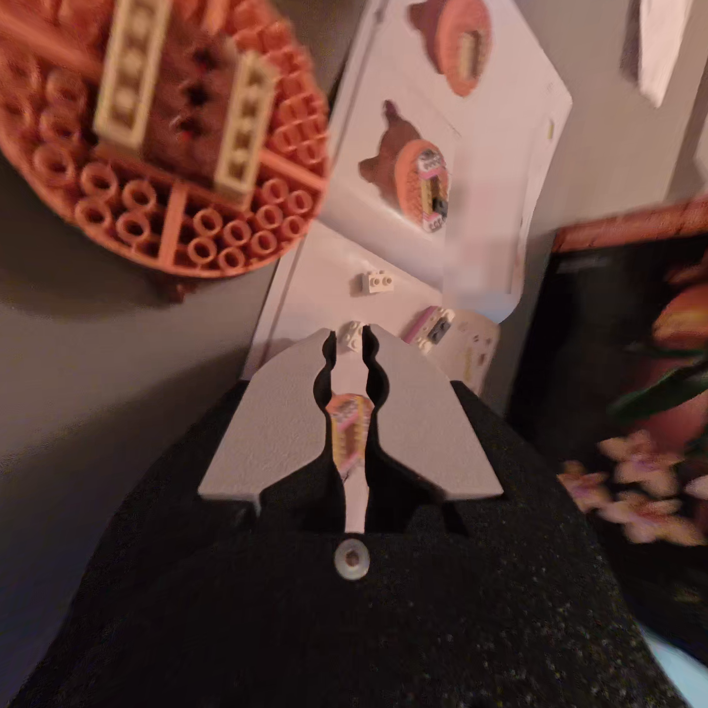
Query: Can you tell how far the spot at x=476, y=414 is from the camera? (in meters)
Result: The depth is 0.082 meters.
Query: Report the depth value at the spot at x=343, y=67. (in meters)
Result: I'd say 0.150 meters.
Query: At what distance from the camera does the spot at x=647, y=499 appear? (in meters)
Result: Somewhere near 0.172 meters.
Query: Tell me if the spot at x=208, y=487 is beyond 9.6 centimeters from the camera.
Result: No
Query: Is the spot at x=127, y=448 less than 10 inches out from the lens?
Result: Yes
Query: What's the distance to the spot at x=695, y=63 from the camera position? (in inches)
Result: Estimated at 13.5 inches.
